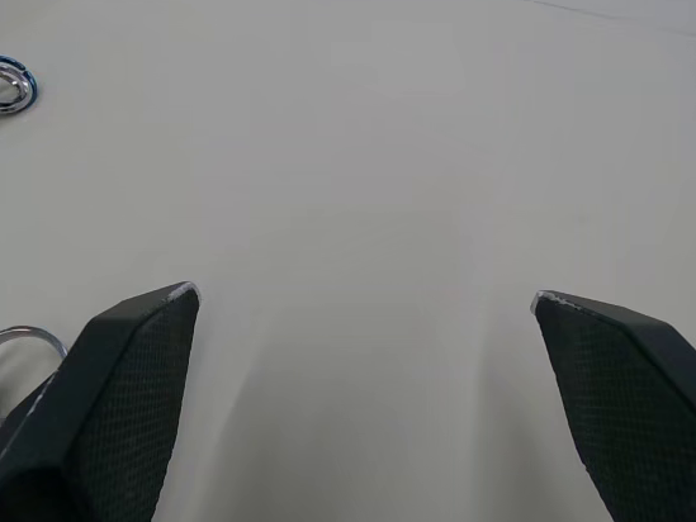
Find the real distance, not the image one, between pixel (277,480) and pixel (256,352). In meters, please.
Roughly 0.030 meters.

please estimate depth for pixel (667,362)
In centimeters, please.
That's 6.8 centimeters.

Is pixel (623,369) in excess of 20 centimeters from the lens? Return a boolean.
false

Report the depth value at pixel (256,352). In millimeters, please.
Approximately 119 millimeters.

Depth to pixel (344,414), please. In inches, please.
The camera is 4.4 inches from pixel (344,414).

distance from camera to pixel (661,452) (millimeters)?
The depth is 66 millimeters.

